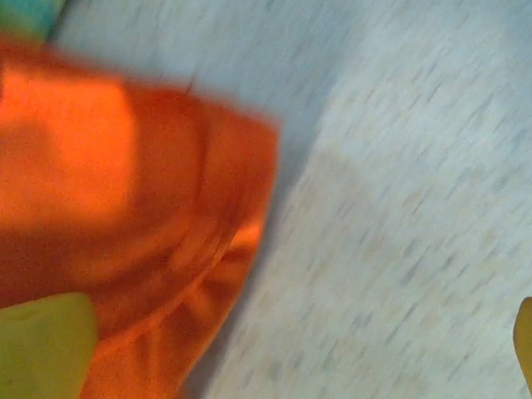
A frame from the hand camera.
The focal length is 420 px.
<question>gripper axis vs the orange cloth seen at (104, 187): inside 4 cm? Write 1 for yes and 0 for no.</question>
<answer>0</answer>
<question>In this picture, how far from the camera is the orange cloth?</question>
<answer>14.9 cm</answer>
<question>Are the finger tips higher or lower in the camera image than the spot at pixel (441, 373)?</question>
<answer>higher</answer>
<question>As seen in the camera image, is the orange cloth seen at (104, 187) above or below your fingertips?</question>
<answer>above</answer>
